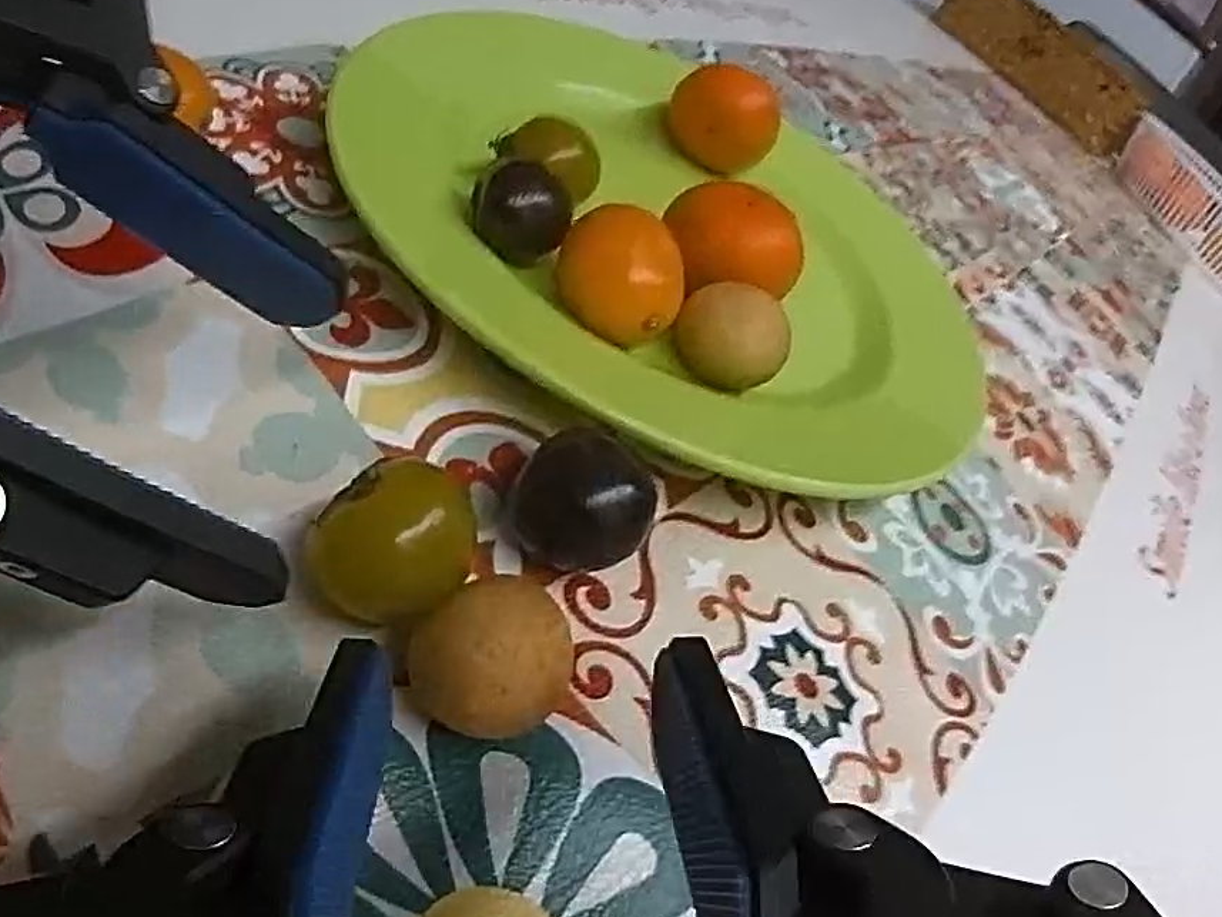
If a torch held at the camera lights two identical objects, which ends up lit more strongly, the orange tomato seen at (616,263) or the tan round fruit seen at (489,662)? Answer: The tan round fruit.
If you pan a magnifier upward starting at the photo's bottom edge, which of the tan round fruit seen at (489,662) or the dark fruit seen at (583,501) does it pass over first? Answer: The tan round fruit.
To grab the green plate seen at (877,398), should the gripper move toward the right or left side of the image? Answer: Right.
